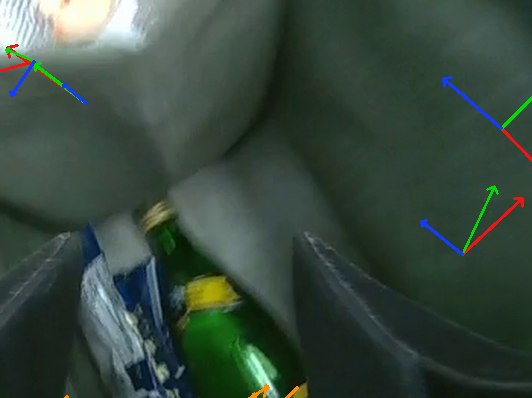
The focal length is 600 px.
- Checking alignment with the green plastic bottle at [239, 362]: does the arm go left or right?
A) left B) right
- B) right
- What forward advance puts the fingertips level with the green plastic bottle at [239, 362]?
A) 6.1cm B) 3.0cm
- A) 6.1cm
